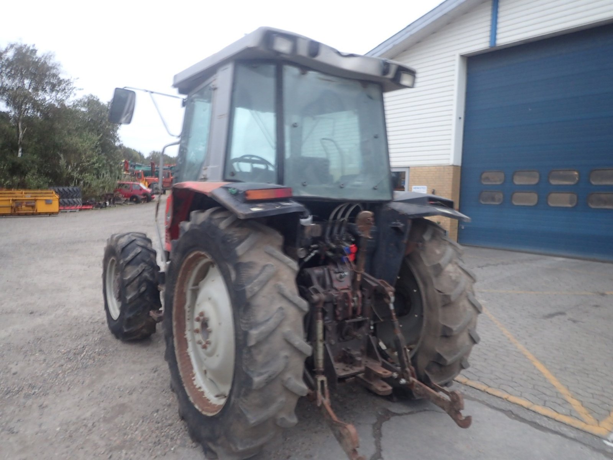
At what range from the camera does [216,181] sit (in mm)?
3053

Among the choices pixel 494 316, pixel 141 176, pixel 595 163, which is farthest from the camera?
pixel 141 176

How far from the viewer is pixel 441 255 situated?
3.28 metres

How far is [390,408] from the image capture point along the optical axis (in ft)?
11.3

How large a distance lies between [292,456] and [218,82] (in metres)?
2.58

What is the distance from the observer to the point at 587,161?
10.2 m

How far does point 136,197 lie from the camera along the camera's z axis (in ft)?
108

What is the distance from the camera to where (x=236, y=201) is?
8.33ft

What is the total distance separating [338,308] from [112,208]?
28446 millimetres

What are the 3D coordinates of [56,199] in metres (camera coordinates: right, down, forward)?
(-12.49, -1.52, 22.20)

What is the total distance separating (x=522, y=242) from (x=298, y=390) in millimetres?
10475

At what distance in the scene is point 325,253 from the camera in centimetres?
314

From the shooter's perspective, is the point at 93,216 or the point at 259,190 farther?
the point at 93,216

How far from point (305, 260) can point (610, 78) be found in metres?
10.0

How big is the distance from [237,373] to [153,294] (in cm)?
231

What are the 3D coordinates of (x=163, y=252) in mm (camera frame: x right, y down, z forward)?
(-1459, 232, 4527)

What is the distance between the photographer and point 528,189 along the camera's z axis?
436 inches

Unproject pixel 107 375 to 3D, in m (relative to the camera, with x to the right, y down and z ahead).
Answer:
(-1.78, 1.30, 3.98)

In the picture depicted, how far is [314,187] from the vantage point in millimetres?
3146

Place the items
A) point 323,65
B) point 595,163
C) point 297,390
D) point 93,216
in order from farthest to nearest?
point 93,216 > point 595,163 > point 323,65 > point 297,390

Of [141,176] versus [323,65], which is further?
[141,176]

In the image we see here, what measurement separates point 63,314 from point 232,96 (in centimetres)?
435

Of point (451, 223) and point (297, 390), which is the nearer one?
point (297, 390)
